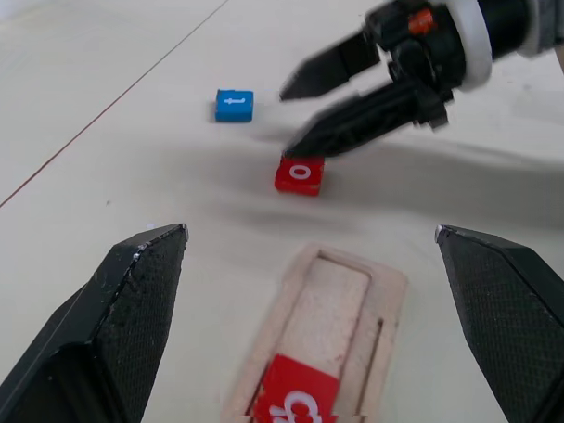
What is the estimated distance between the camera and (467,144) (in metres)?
0.279

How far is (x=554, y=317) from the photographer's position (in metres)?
0.061

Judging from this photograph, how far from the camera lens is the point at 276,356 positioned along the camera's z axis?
162mm

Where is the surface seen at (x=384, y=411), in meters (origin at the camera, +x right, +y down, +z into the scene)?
(0.044, 0.086, 0.156)

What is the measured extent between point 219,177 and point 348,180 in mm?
86

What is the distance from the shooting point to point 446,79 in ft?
0.608

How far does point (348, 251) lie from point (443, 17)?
0.421ft

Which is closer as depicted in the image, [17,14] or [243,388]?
[243,388]

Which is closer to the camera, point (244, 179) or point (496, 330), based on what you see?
point (496, 330)

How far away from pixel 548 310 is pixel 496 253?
17 mm

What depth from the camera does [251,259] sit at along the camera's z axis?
20.4 centimetres

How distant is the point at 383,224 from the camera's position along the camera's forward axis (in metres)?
0.223

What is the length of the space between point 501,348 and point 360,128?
0.139 metres

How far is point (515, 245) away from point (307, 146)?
0.453ft

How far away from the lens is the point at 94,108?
295mm

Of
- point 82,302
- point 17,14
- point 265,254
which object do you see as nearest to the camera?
point 82,302

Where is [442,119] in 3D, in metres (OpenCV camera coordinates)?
(0.082, -0.048, 0.188)

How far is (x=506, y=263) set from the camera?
7.3 cm

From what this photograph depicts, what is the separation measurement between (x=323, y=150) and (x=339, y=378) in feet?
0.382

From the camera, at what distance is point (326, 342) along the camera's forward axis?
0.174 m

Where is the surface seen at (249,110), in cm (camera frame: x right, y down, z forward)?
(-2.5, -7.9, 28.5)

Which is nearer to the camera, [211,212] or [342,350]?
[342,350]

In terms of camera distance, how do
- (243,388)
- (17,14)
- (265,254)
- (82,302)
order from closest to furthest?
(82,302)
(243,388)
(265,254)
(17,14)
